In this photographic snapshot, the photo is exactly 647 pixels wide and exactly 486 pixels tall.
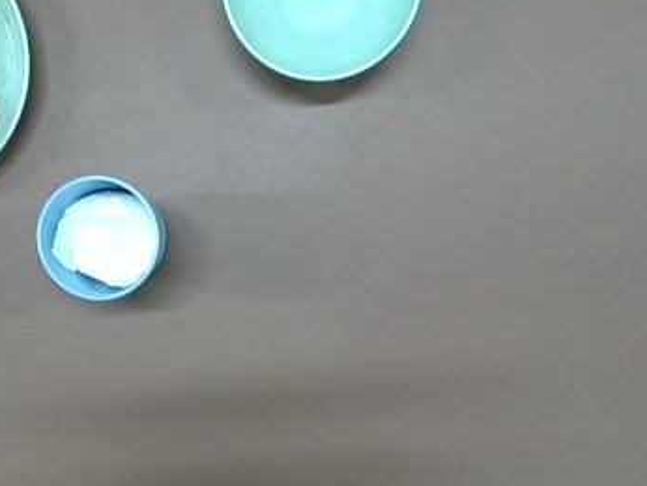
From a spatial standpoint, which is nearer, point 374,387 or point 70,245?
point 70,245

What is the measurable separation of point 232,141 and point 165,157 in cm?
5.3

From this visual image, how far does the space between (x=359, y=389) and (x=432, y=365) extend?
0.060 meters

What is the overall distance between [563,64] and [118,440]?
0.444 m

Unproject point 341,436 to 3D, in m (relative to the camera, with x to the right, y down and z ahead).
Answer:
(0.014, 0.153, 0.567)

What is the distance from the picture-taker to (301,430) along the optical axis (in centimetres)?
56.4

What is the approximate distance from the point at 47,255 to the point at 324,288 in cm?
21.0

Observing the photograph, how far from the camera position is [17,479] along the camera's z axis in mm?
546

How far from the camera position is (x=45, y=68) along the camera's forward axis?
54.3cm

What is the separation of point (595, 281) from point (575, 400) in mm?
94

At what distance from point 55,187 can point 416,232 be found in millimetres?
279

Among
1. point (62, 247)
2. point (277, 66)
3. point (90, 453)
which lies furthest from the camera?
point (90, 453)

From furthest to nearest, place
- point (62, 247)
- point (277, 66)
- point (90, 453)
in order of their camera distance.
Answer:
point (90, 453)
point (277, 66)
point (62, 247)

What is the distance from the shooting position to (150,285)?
1.812 feet

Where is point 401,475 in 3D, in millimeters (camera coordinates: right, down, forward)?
(61, 185, 571)

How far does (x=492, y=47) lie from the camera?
57.0cm

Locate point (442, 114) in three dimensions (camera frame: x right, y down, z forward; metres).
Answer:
(0.087, -0.094, 0.568)

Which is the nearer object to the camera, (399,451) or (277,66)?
(277,66)

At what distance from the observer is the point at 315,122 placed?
0.561 metres

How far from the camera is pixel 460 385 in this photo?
1.882 ft

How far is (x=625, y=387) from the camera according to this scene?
0.584m

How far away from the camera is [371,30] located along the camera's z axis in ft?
1.781

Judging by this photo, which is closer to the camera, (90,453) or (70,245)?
(70,245)
